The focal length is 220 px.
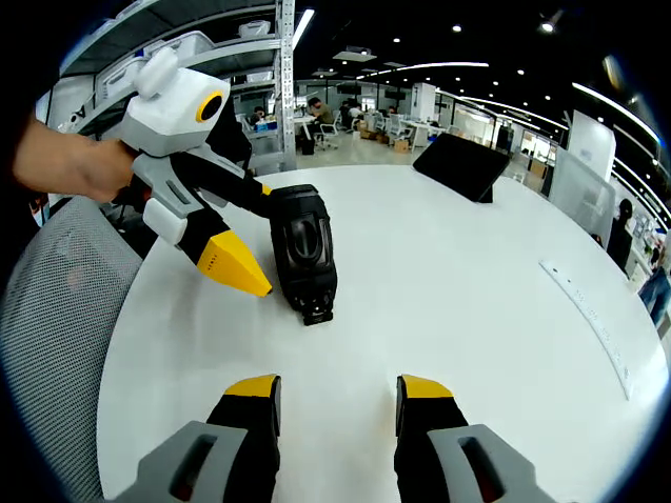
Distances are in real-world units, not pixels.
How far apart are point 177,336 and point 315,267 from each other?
15.5cm

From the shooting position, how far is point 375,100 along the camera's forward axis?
206.24 inches

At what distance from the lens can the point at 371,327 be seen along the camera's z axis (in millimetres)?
182

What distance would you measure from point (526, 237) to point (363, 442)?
0.436 m

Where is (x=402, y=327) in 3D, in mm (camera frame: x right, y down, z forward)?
(59, 66, 180)

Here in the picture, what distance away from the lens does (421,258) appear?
25.9 centimetres

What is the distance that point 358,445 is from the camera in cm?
10.2

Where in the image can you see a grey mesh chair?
(53, 314)

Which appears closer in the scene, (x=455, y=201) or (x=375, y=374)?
(x=375, y=374)

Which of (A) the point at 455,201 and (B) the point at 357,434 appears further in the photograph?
(A) the point at 455,201

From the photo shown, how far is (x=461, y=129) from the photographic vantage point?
14.863 ft

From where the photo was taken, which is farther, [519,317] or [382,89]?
[382,89]

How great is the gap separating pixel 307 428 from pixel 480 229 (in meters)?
0.375

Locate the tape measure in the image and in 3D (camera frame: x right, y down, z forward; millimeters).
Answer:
(304, 249), at (-24, -1, 177)

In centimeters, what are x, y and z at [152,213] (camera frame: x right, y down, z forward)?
(-9.6, -2.2, 8.7)

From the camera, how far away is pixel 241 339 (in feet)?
0.560

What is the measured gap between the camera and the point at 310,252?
7.00 inches

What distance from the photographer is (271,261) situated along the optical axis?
0.261m

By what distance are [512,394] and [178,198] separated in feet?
0.920
